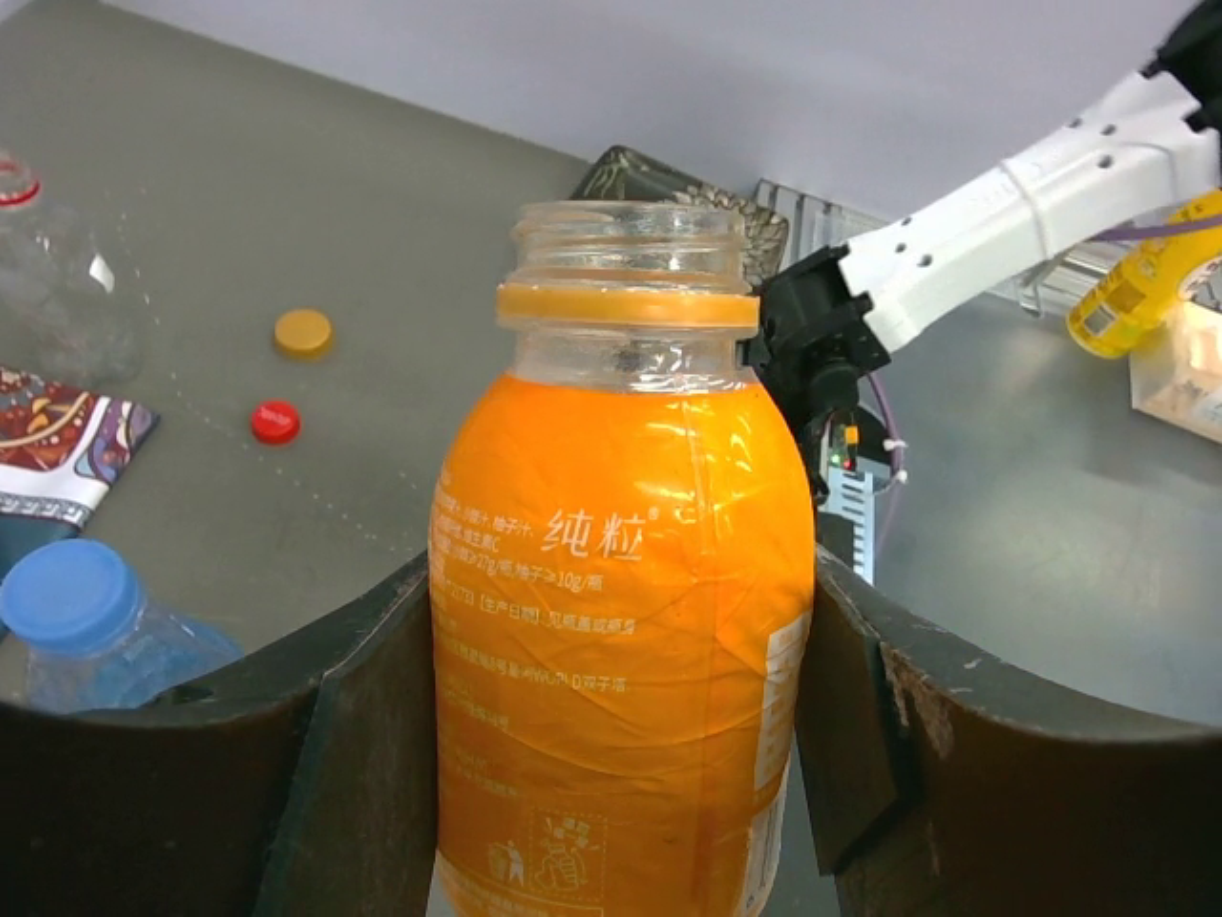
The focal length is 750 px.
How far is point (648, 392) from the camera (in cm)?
10.3
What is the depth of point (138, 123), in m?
0.63
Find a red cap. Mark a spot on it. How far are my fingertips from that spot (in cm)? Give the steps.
Where the fingertips would meet: pixel (625, 556), depth: about 14.9 cm
Red cap: pixel (273, 421), depth: about 49.3 cm
Forward = object depth - fingertip depth = 49.3 - 14.9 = 34.4 cm
Right of the fingertips: about -23.1 cm
Down from the fingertips: about -4.5 cm
Straight-line distance = sqrt(forward^2 + right^2 + down^2) = sqrt(34.4^2 + (-23.1)^2 + (-4.5)^2) = 41.7 cm
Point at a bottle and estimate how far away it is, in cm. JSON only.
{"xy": [621, 526], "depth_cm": 9.6}
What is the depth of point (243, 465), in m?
0.48
